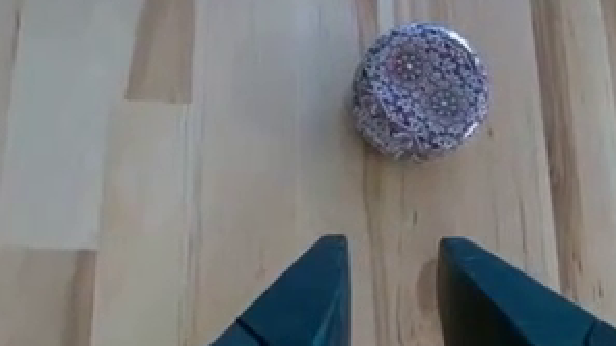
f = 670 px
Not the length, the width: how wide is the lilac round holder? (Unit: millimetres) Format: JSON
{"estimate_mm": 63}

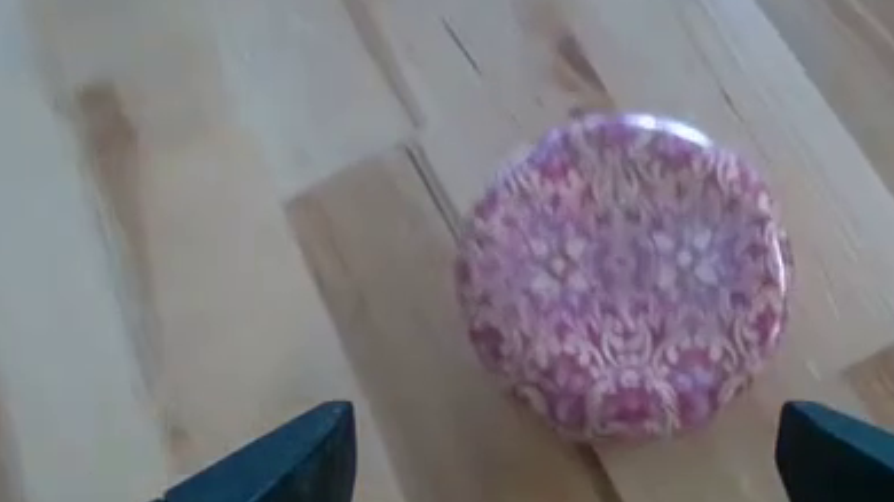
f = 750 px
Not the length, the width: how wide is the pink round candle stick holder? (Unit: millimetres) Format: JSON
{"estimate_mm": 59}

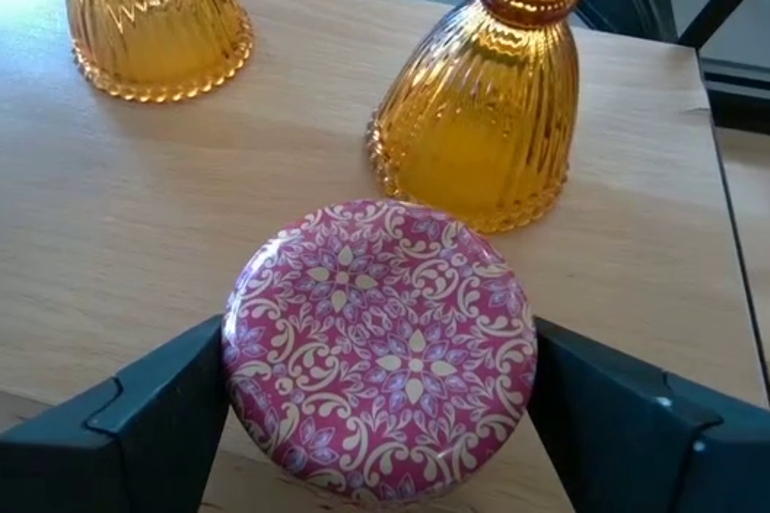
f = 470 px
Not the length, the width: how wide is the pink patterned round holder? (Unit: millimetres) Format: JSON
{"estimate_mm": 57}

